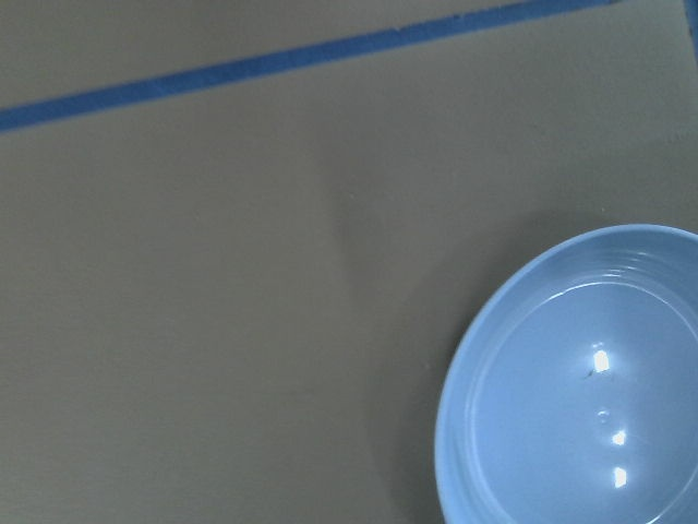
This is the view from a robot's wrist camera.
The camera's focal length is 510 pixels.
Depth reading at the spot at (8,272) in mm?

about 218mm

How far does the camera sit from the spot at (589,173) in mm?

about 263mm

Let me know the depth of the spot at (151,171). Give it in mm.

about 227mm

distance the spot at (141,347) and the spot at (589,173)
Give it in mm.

about 237mm

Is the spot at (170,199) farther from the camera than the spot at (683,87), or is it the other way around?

the spot at (683,87)

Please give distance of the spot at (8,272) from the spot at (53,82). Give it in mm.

about 84mm

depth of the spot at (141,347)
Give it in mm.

about 228mm

